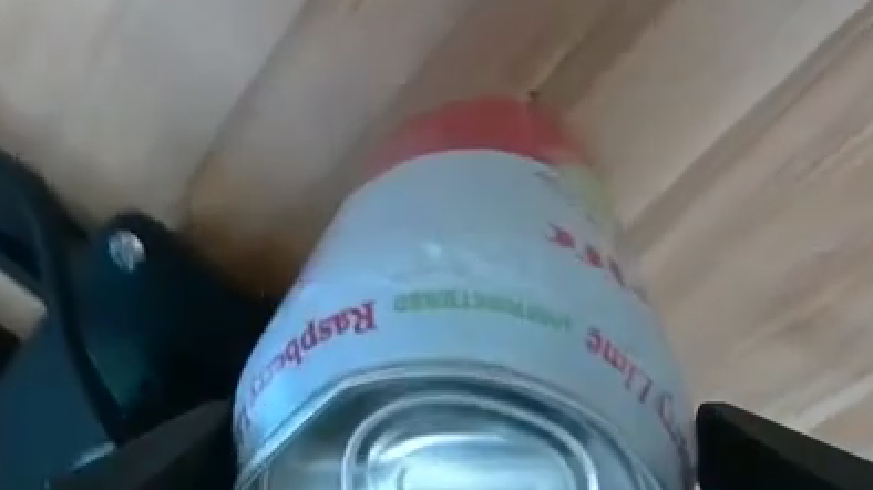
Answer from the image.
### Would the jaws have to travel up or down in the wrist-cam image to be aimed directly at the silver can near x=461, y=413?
up

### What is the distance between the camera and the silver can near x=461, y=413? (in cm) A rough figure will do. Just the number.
8

